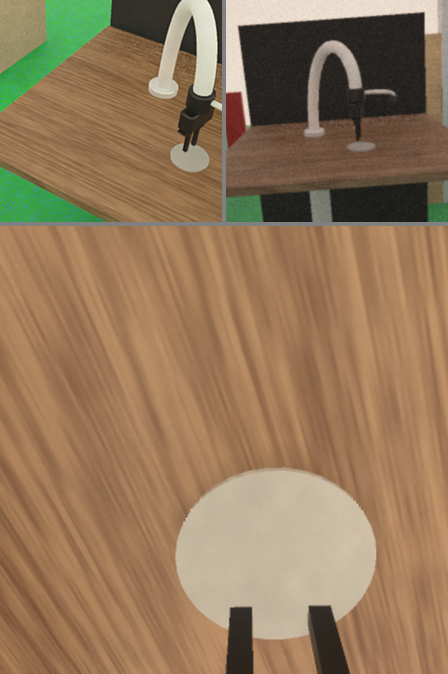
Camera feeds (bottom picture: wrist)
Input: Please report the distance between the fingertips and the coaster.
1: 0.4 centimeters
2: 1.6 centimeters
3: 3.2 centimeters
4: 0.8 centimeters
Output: 3
